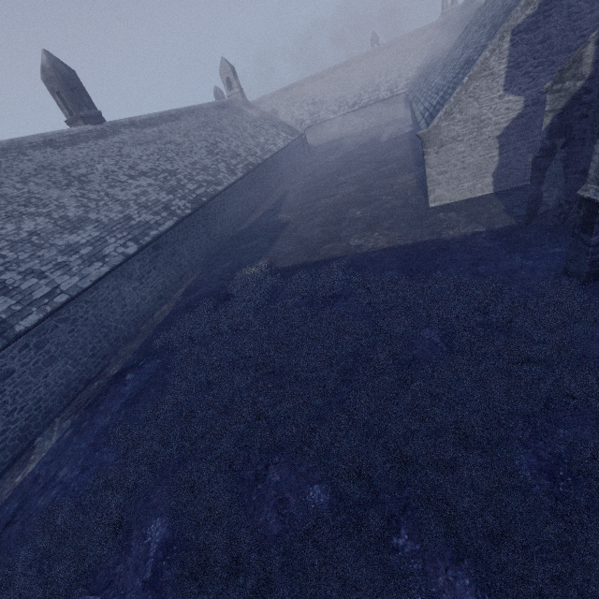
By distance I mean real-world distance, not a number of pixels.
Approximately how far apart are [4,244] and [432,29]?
53.6 m

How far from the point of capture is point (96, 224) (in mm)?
13789

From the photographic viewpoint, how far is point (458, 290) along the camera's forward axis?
852 centimetres

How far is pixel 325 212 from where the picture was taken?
18.5m

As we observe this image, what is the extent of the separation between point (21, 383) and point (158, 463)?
246 inches

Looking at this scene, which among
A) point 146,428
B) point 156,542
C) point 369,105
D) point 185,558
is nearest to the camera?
point 185,558

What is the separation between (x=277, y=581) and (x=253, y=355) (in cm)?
532

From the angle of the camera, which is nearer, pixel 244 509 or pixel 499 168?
pixel 244 509

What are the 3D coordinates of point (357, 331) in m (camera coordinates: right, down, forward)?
(1.64, 0.90, 8.38)

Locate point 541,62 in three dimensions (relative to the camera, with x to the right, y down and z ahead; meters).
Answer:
(8.55, -8.38, 10.58)

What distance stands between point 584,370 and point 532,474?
222 centimetres

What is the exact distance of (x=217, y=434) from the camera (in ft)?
22.7

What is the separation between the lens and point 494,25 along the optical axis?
41.0 feet

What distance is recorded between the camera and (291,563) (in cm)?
462

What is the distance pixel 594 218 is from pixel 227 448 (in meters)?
9.46

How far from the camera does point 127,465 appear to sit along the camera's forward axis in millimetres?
7293

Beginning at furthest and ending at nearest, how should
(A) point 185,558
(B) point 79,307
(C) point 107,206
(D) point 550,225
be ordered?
(C) point 107,206 > (B) point 79,307 > (D) point 550,225 > (A) point 185,558

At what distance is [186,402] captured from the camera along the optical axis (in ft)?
28.0

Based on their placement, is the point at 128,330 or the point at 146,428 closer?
the point at 146,428

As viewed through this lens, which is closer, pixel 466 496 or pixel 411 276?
pixel 466 496

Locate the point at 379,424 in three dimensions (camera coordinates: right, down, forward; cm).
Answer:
(156, 244, 586)

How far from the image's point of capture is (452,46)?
2130 cm

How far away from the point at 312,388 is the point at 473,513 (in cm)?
366
